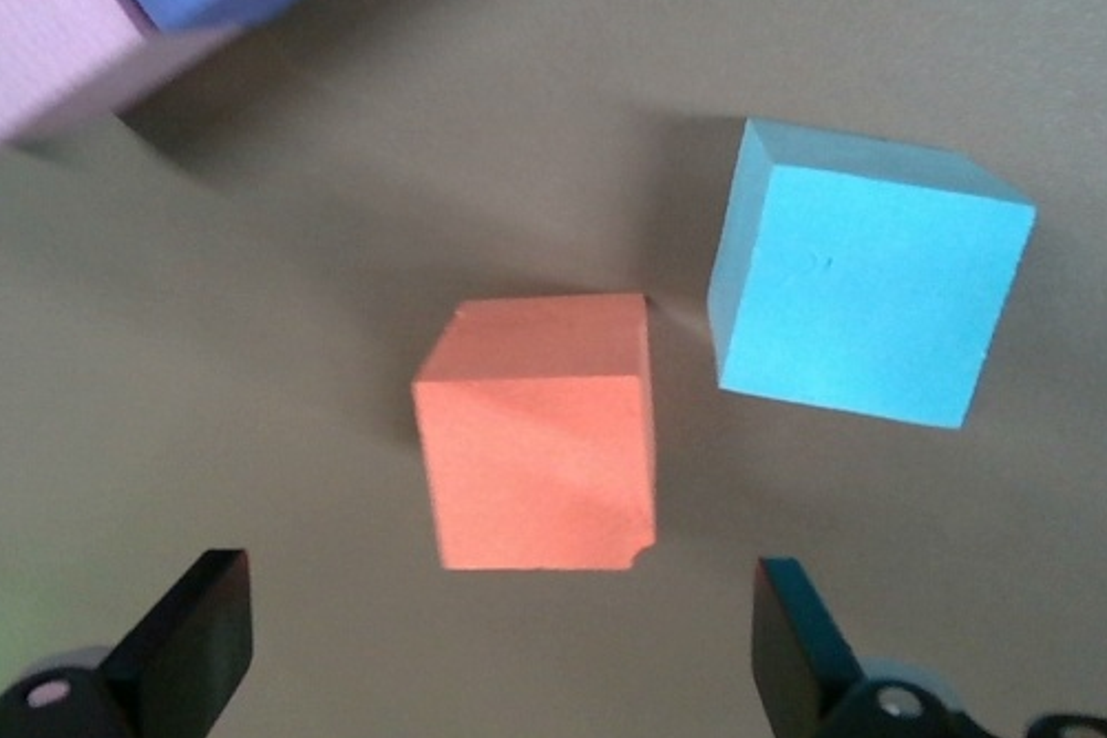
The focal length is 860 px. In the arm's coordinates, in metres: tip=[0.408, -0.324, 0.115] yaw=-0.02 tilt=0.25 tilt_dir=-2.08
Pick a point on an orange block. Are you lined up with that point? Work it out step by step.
Orange block: at (535, 434)
Where the gripper would land: (545, 442)
Gap right in the picture ~ -0.002 m
Gap up in the picture ~ 0.002 m
Picture right, in the arm's axes = (cos(yaw), sin(yaw)) = (cos(-0.02), sin(-0.02)) = (1.000, -0.020)
Picture up, in the arm's axes = (-sin(yaw), cos(yaw)) = (0.020, 1.000)
Move = gap right * picture right + gap up * picture up = -0.002 * (1.000, -0.020) + 0.002 * (0.020, 1.000) = (-0.002, 0.002) m
Target = tip + move = (0.408, -0.324) + (-0.002, 0.002) = (0.406, -0.322) m
Length of the move = sqrt((-0.002)**2 + 0.002**2) = 0.003 m
Lined up (within 0.02 m)? 0.003 < 0.02, so yes
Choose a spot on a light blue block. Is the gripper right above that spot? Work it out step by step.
Light blue block: at (867, 277)
Where the gripper would land: (545, 442)
Gap right in the picture ~ 0.077 m
Gap up in the picture ~ 0.047 m
Picture right, in the arm's axes = (cos(yaw), sin(yaw)) = (cos(-0.02), sin(-0.02)) = (1.000, -0.020)
Picture up, in the arm's axes = (-sin(yaw), cos(yaw)) = (0.020, 1.000)
Move = gap right * picture right + gap up * picture up = 0.077 * (1.000, -0.020) + 0.047 * (0.020, 1.000) = (0.078, 0.045) m
Target = tip + move = (0.408, -0.324) + (0.078, 0.045) = (0.486, -0.279) m
Length of the move = sqrt(0.078**2 + 0.045**2) = 0.090 m
Lined up (within 0.02 m)? 0.090 >= 0.02, so no
